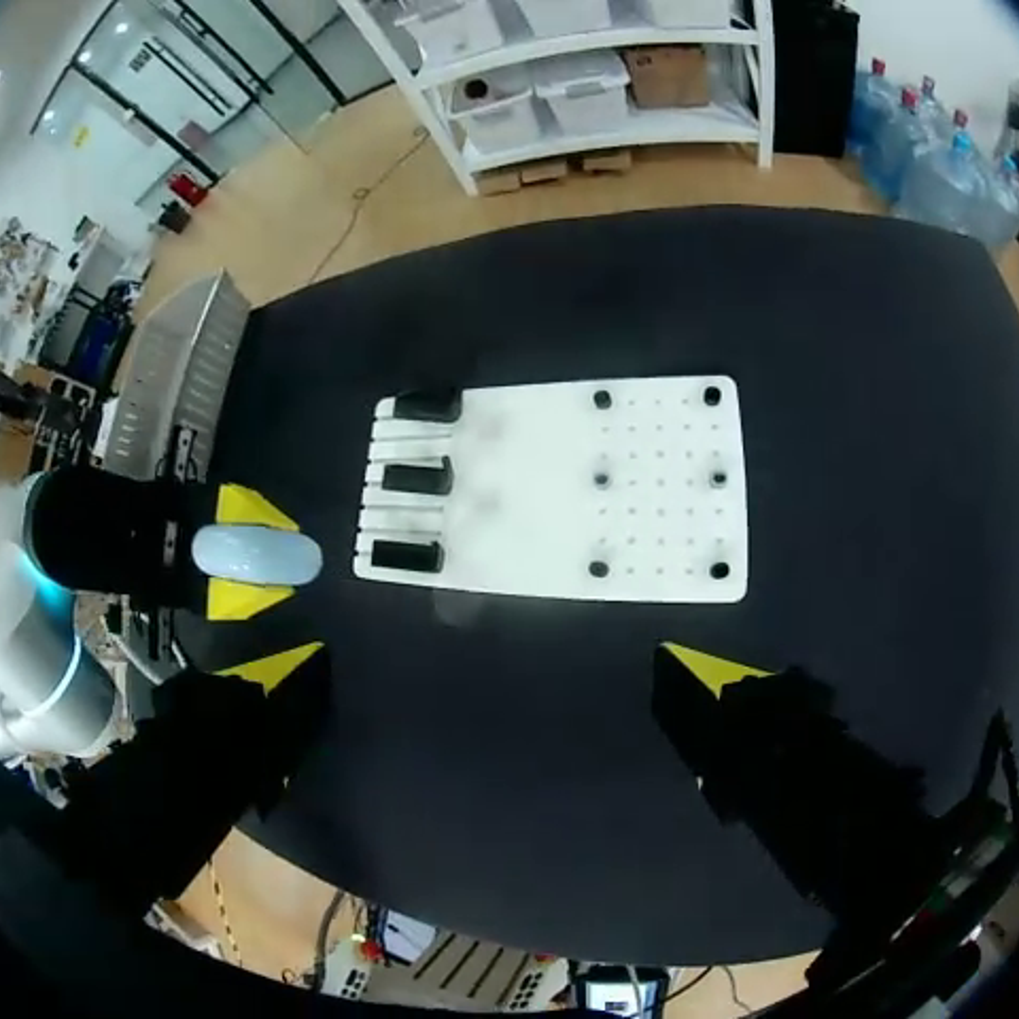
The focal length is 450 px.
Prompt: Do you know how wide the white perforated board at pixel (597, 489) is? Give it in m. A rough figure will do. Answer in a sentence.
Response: I'd put it at 0.16 meters.

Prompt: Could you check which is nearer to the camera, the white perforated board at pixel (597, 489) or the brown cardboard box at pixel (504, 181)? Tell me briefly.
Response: The white perforated board, it seems.

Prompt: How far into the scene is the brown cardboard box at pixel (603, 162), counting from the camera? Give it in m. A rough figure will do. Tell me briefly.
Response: Around 1.24 meters.

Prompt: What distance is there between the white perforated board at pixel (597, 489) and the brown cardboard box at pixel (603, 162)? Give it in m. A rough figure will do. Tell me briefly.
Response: Around 1.53 meters, point to point.

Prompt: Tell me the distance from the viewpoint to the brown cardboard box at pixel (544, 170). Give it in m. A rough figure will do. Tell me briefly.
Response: Approximately 1.34 meters.

